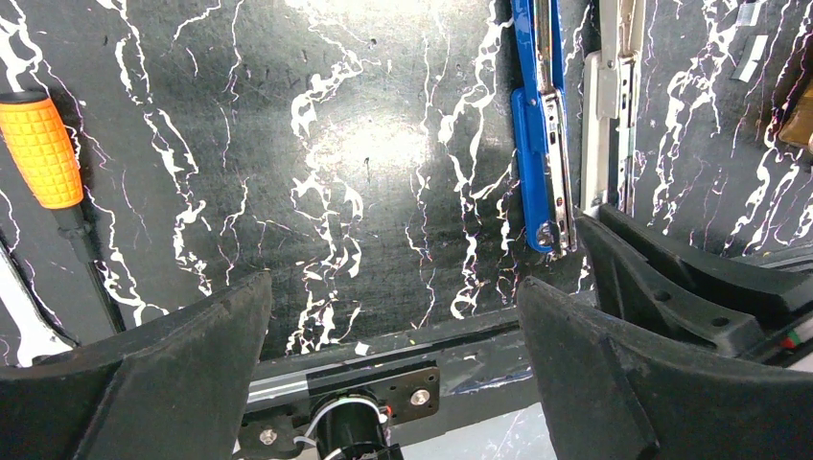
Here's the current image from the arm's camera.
gripper advance to level with the orange screwdriver (centimeters): 9.8
the orange screwdriver offset from gripper (L/R) (centimeters; count right as positive): -19.4
